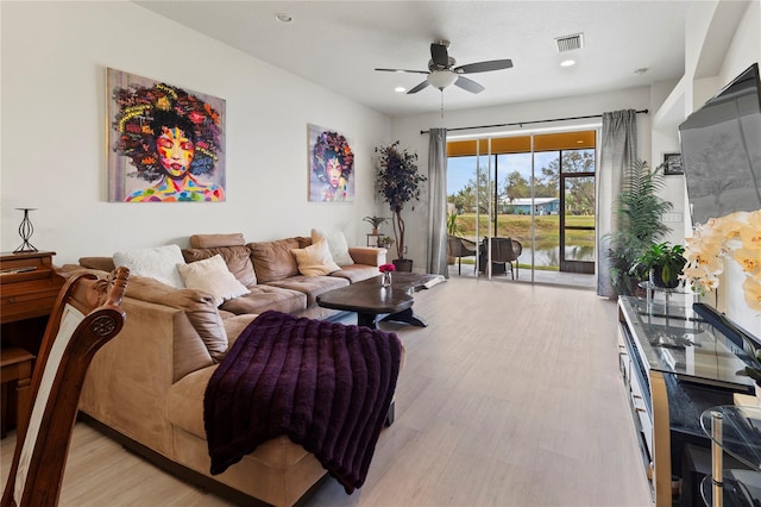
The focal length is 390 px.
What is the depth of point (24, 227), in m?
2.648
